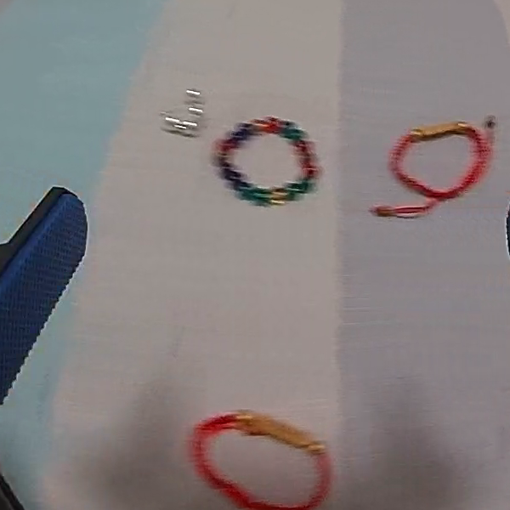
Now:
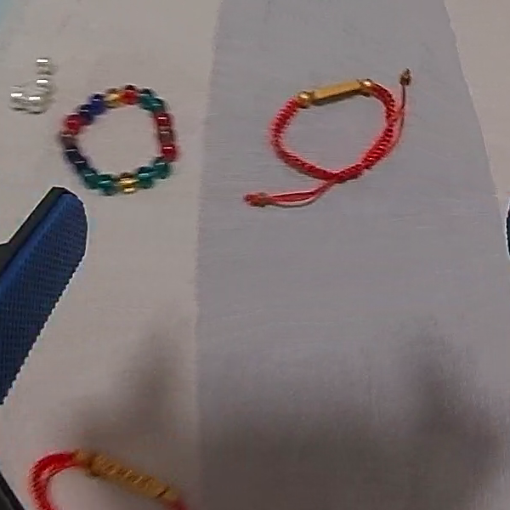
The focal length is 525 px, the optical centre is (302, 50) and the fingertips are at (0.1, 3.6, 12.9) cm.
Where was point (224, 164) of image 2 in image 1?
[355, 184]
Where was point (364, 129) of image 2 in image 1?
[460, 160]
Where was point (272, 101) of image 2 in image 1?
[389, 136]
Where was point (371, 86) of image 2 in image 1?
[464, 127]
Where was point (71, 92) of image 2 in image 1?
[221, 120]
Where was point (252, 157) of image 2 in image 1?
[377, 179]
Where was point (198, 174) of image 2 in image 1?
[335, 191]
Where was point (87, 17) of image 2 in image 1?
[226, 57]
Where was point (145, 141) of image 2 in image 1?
[290, 163]
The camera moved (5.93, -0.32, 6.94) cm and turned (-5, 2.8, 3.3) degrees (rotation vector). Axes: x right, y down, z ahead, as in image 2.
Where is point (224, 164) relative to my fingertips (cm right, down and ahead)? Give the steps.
Match in image 1: (355, 184)
Lens distortion: small
Corrected for the turn = (355, 184) rotated by (5, -2.8, -3.3) degrees = (335, 133)
Shift in x = 335 - 224 = 111 px
Pixels from centre = 335 - 302 = 33 px
Depth = (focal length * move right - pixels from centre * move ahead) / shift = (525 * 5.93 - 33 * 6.94) / 111 = (3113.25 - 229.02) / 111 = 2884.23 / 111 = 26.0 cm
Right of the camera: about -3.9 cm
Down from the camera: about 5.8 cm
From the fingertips = (right, down, depth) - fingertips = (-3.9, 5.8, 26.0) - (0.1, 3.6, 12.9) = (-4.0, 2.2, 13.1) cm
Between the fingers? no
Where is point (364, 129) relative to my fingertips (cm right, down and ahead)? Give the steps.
Match in image 1: (460, 160)
Lens distortion: too large to triangulate
Estimated depth: about 27.2 cm
Right of the camera = (x - centre x) * depth / focal length = (364 - 302) * 27.2 / 525 = 3.2 cm
Down from the camera = (y - centre y) * depth / focal length = (129 - 50) * 27.2 / 525 = 4.1 cm
From the fingertips = (right, down, depth) - fingertips = (3.2, 4.1, 27.2) - (0.1, 3.6, 12.9) = (3.1, 0.5, 14.3) cm
Between the fingers? no
